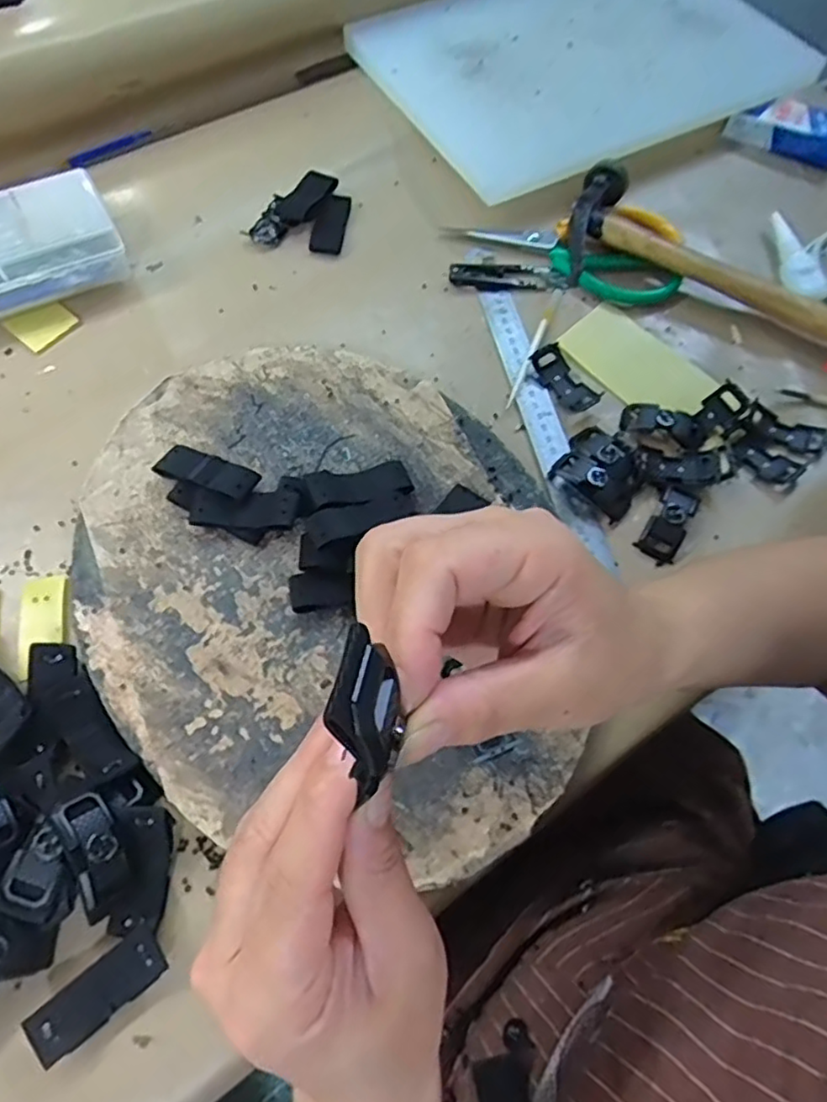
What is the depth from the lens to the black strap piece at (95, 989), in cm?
31.1
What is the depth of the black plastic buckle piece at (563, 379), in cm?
47.0
